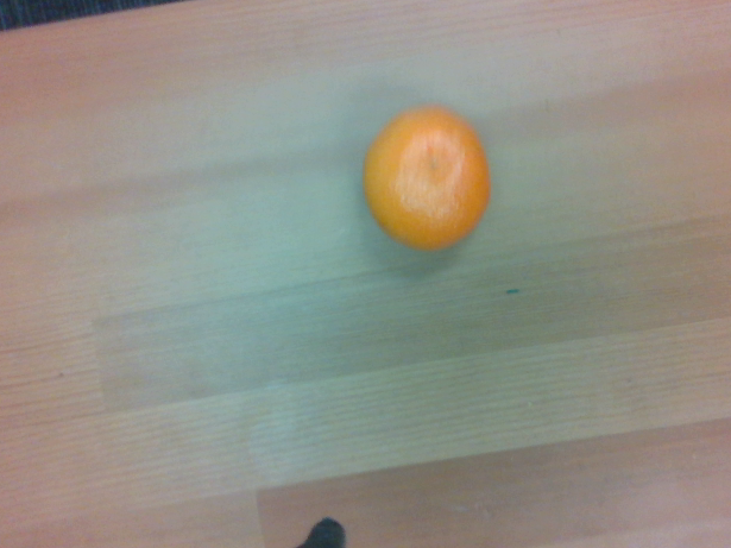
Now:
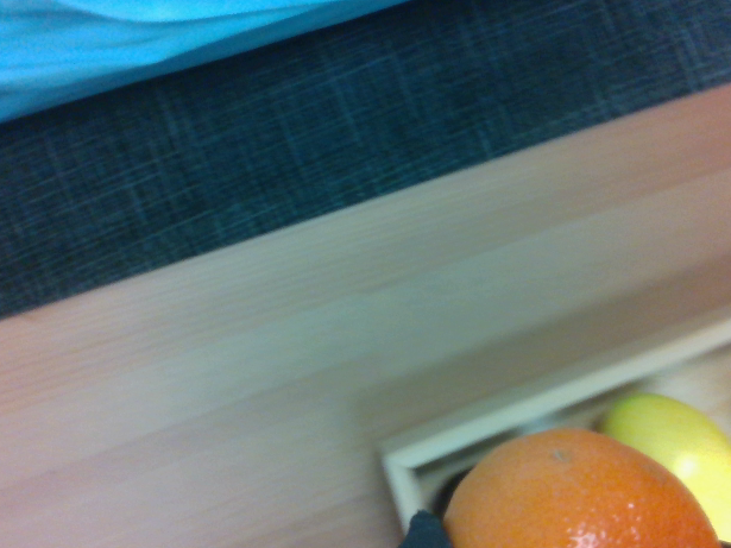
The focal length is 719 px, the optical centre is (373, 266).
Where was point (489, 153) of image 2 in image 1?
out of view
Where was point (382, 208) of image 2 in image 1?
out of view
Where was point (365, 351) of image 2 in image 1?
out of view
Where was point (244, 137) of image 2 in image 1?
out of view
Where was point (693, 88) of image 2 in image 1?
out of view
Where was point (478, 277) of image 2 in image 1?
out of view
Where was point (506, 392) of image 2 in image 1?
out of view
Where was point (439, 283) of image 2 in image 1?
out of view
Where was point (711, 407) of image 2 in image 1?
out of view
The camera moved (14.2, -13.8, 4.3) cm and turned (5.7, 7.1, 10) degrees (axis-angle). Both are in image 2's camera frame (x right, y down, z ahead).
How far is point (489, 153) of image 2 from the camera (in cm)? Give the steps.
In image 1: out of view, so can't triangulate
Depth ≈ 34.8 cm
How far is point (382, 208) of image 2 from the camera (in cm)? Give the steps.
In image 1: out of view, so can't triangulate
Depth ≈ 33.3 cm
